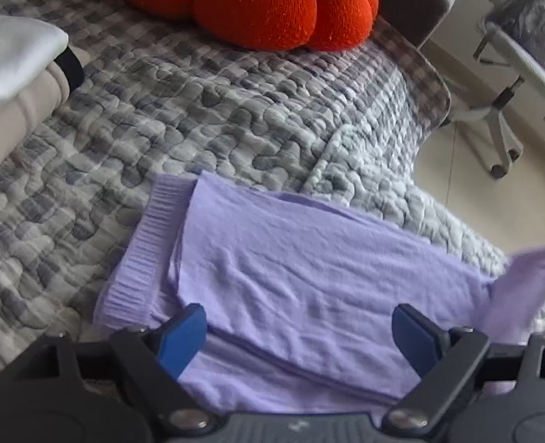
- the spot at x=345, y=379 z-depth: 184 mm
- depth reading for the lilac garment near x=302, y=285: 210 mm
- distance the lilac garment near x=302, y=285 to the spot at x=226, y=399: 79 mm
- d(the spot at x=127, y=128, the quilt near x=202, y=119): 62 mm
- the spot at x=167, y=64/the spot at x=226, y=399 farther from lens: the spot at x=167, y=64
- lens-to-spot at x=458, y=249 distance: 291 mm
